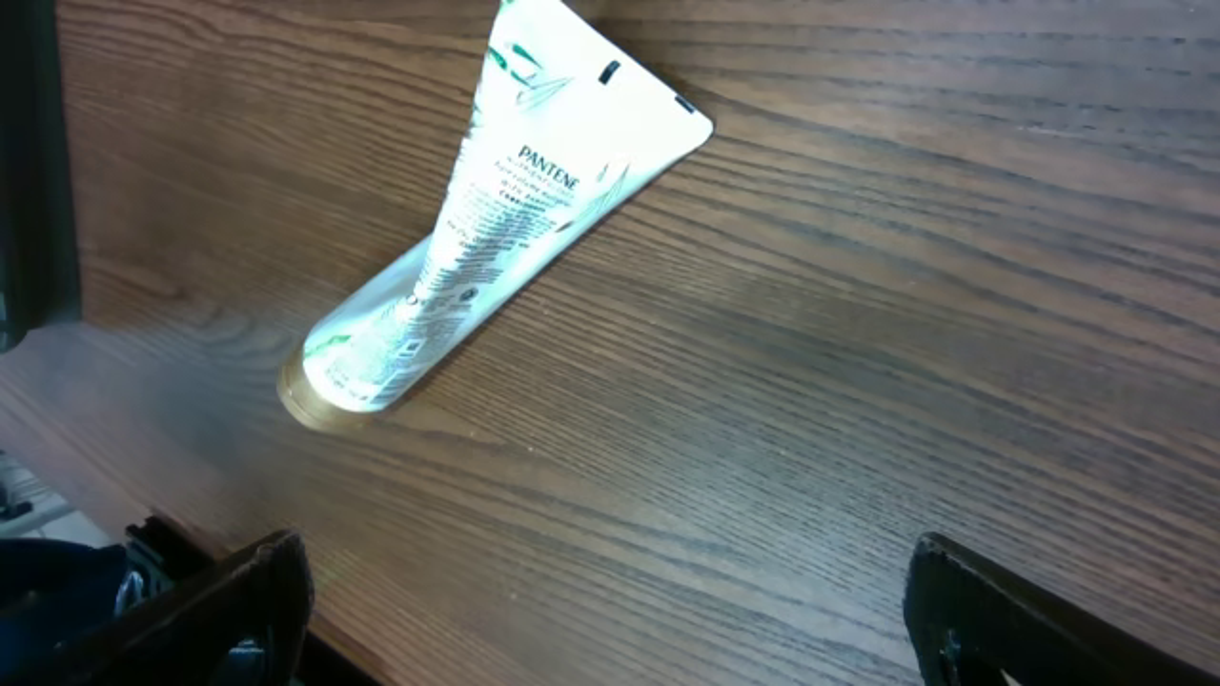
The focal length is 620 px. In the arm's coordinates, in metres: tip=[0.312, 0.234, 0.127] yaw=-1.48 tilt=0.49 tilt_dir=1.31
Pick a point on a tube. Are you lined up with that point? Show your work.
Tube: pixel (582, 126)
Where the gripper would land: (784, 353)
Error right in the image ≈ -0.062 m
Error up in the image ≈ 0.072 m
Image right, in the arm's axes = (cos(yaw), sin(yaw)) = (cos(-1.48), sin(-1.48)) = (0.091, -0.996)
Image up, in the arm's axes = (-sin(yaw), cos(yaw)) = (0.996, 0.091)
Move = error right × image right + error up × image up = -0.062 × (0.091, -0.996) + 0.072 × (0.996, 0.091) = (0.066, 0.068) m
Goal = tip + move = (0.312, 0.234) + (0.066, 0.068) = (0.378, 0.302) m
Length of the move = √(0.066² + 0.068²) = 0.095 m
Lined up (within 0.02 m)? 0.095 ≥ 0.02, so no
